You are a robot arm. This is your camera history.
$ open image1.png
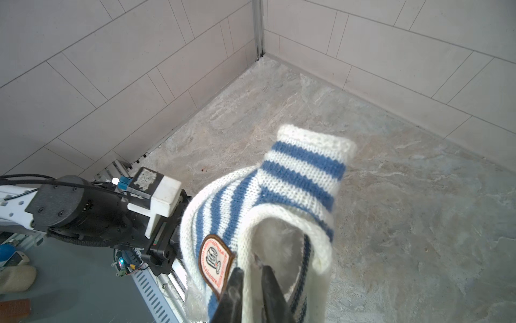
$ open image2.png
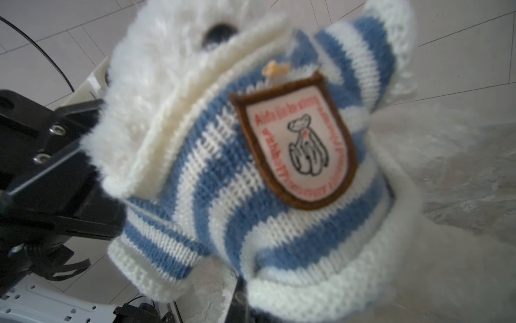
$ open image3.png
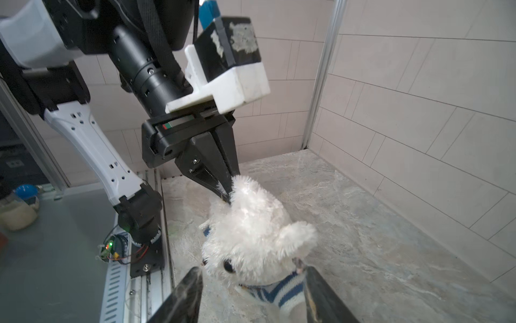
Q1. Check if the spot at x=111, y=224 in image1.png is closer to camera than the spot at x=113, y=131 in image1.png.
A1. yes

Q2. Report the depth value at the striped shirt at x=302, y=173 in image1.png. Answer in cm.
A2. 10.0 cm

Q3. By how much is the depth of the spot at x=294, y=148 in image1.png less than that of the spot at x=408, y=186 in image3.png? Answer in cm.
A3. 48.5 cm

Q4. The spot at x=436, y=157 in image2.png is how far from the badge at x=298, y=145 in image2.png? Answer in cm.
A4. 53.7 cm

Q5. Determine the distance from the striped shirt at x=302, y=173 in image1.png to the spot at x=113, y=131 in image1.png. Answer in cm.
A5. 68.9 cm

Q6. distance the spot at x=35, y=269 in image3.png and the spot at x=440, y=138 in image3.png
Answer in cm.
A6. 105.2 cm

